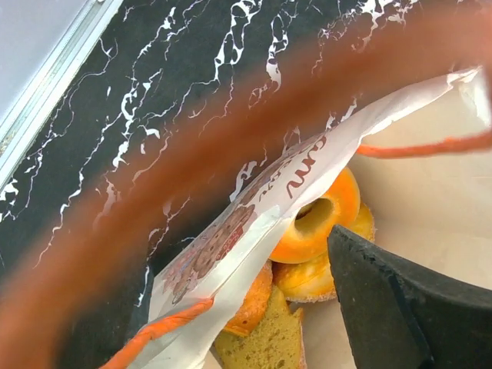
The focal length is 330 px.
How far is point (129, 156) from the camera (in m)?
0.349
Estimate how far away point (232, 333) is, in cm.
26.8
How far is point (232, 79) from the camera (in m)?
0.369
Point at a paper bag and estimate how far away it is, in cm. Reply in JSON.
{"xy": [473, 211], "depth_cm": 20.2}
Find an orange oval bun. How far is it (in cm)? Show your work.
Location: (333, 211)
Endpoints: (283, 262), (356, 183)
Apparent size = √((356 - 283)² + (262 - 183)²) = 108 px
Real size ≈ 8.6 cm
Distance = focal length × real size / apparent size = 330 × 8.6 / 108 = 26.3 cm
